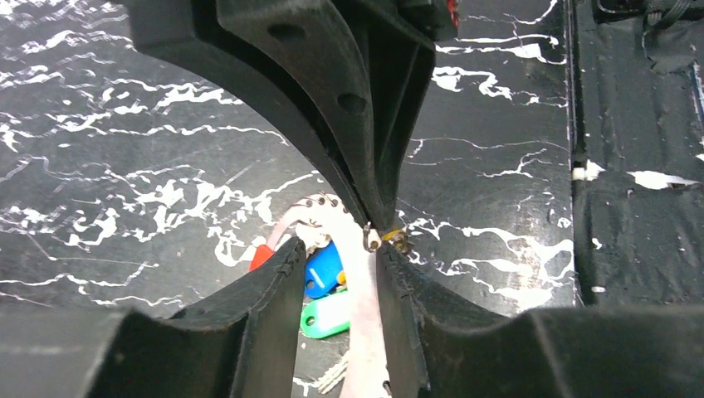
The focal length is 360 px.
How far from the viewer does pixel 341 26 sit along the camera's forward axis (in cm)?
7.2

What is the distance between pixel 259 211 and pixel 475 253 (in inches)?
5.59

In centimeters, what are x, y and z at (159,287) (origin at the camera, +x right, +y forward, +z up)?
(-12.4, 23.9, -5.7)

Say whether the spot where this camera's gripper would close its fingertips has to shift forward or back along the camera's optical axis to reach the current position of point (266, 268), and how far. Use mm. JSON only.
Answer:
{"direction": "back", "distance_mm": 43}

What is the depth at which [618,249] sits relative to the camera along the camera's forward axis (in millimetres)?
192

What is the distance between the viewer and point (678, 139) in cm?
21.1

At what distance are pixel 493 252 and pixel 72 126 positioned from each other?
14.97 inches

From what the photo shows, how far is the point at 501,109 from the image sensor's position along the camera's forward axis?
0.242 m

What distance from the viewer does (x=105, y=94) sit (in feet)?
1.135

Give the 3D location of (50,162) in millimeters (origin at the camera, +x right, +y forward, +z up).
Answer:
(-266, 319, 36)

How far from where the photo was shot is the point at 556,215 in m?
0.204

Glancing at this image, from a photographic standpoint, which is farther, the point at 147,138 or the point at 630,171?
the point at 147,138

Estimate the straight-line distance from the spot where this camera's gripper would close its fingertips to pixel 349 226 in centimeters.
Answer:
3.6

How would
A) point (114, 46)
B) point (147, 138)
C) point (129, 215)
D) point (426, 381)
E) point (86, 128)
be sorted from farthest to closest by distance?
point (114, 46) → point (86, 128) → point (147, 138) → point (129, 215) → point (426, 381)

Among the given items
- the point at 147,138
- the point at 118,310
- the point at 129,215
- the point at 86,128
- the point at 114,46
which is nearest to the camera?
the point at 118,310

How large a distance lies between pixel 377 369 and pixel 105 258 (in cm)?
21.2

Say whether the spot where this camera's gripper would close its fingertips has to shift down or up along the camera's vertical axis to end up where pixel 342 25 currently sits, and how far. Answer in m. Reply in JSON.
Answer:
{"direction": "up", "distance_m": 0.053}

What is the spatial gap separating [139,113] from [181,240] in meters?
0.147

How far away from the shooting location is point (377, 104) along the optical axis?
12.9 cm

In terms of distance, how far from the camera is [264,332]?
0.247 feet

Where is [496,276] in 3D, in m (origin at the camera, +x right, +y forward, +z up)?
(0.083, 0.197, -0.041)

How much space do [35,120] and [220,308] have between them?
40.8 centimetres

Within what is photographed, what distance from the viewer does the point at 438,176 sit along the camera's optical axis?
23.1cm

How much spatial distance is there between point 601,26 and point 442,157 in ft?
0.518

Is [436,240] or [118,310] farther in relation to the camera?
[436,240]

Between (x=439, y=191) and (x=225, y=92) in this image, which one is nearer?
(x=439, y=191)

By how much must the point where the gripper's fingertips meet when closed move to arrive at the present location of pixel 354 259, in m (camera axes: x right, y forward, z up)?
(0.007, 0.035, -0.011)
